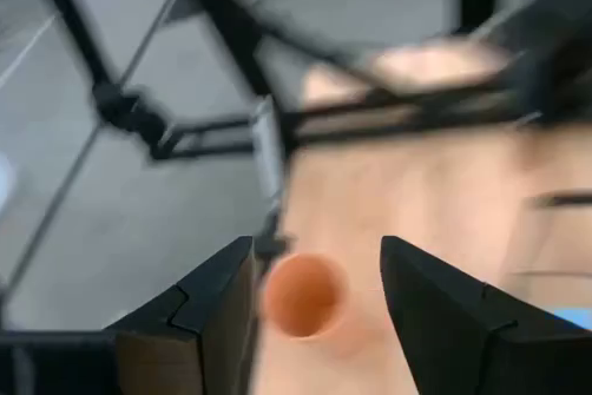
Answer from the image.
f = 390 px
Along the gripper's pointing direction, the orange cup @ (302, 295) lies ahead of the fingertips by 20.7cm.
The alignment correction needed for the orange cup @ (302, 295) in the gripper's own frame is 0.4cm right and 16.6cm down.
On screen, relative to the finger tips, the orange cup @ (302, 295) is lower.
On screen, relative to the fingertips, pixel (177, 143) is higher.
